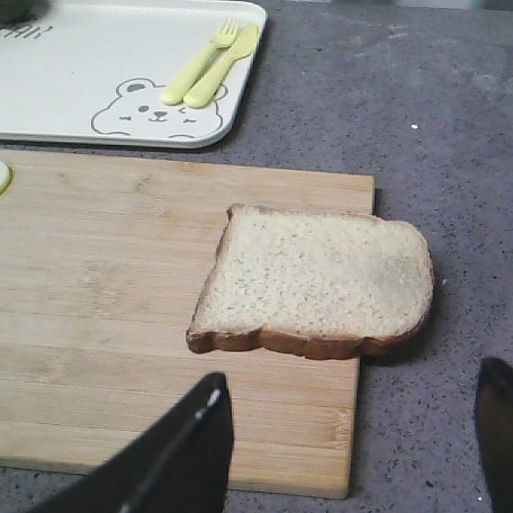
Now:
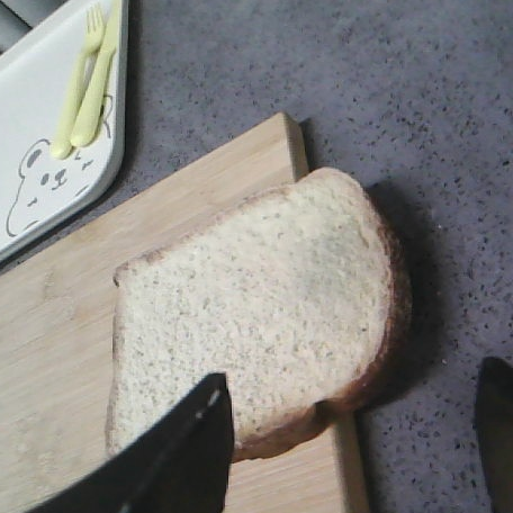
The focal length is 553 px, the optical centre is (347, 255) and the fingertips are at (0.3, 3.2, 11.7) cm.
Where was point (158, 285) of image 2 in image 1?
[265, 228]
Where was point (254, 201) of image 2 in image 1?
[354, 217]
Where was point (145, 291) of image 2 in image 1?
[254, 228]
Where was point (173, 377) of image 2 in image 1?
[265, 285]
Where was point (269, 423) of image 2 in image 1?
[331, 335]
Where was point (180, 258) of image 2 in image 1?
[287, 221]
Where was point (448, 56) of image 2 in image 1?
[480, 206]
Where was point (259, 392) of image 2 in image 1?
[328, 317]
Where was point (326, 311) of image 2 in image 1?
[385, 295]
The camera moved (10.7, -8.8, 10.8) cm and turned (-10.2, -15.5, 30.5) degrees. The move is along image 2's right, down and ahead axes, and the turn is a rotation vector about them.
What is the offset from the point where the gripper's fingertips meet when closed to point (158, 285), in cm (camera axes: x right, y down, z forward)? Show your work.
Match in image 1: (265, 228)
Lens distortion: small
Without the rotation = (265, 228) rotated by (10.2, 15.5, -30.5) degrees = (380, 139)
Shift in x = 380 - 158 = 222 px
Pixels from centre = 380 - 347 = 33 px
Depth = (focal length * move right - pixels from centre * move ahead) / shift = (553 * 10.7 - 33 * 10.8) / 222 = (5917.1 - 356.4) / 222 = 5560.7 / 222 = 25.0 cm
Right of the camera = (x - centre x) * depth / focal length = (158 - 347) * 25.0 / 553 = -8.5 cm
Down from the camera = (y - centre y) * depth / focal length = (285 - 255) * 25.0 / 553 = 1.4 cm
Offset = (right, down, depth) - fingertips = (-8.5, 1.4, 25.0) - (0.3, 3.2, 11.7) = (-8.8, -1.8, 13.3) cm
Would the fingertips close on that exact spot? no
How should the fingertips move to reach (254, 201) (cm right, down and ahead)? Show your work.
Match in image 1: (354, 217)
Lens distortion: small
Without the rotation = (354, 217) rotated by (10.2, 15.5, -30.5) degrees = (454, 78)
Shift in x = 454 - 254 = 200 px
Pixels from centre = 454 - 347 = 107 px
Depth = (focal length * move right - pixels from centre * move ahead) / shift = (553 * 10.7 - 107 * 10.8) / 200 = (5917.1 - 1155.6) / 200 = 4761.5 / 200 = 23.8 cm
Right of the camera = (x - centre x) * depth / focal length = (254 - 347) * 23.8 / 553 = -4.0 cm
Down from the camera = (y - centre y) * depth / focal length = (201 - 255) * 23.8 / 553 = -2.3 cm
Offset = (right, down, depth) - fingertips = (-4.0, -2.3, 23.8) - (0.3, 3.2, 11.7) = (-4.3, -5.5, 12.1) cm
Would the fingertips close on that exact spot? no
